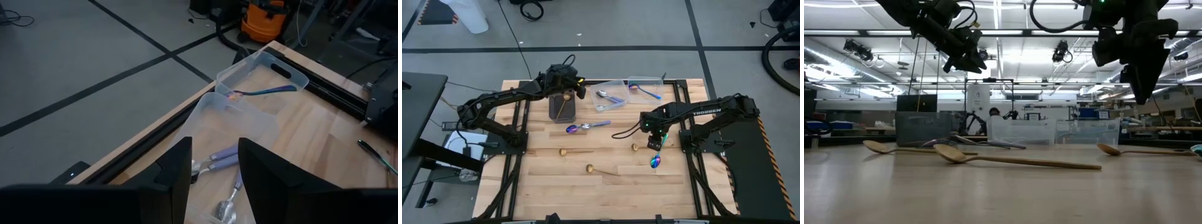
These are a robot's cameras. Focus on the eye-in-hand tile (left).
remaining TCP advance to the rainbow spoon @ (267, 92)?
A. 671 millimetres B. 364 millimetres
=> B. 364 millimetres
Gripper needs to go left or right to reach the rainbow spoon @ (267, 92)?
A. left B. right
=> B. right
